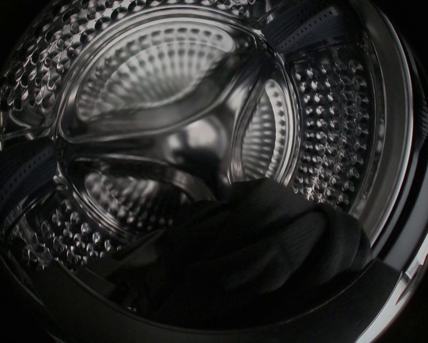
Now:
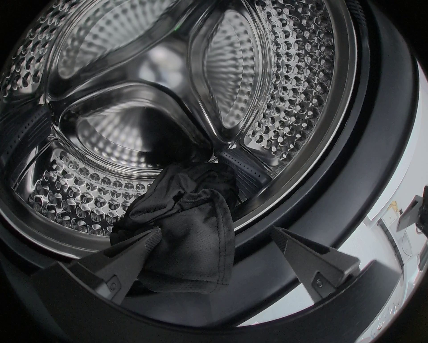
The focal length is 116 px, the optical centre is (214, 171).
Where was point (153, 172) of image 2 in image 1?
hidden
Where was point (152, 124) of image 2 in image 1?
[171, 199]
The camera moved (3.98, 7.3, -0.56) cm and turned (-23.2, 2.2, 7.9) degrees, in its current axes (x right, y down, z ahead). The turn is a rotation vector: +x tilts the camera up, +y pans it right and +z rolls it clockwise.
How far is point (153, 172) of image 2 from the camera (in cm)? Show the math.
Match in image 1: hidden, so can't triangulate
Depth ~ 26.3 cm
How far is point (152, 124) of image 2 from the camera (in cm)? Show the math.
Match in image 1: (171, 199)
Lens distortion: too large to triangulate
Depth ~ 20.5 cm
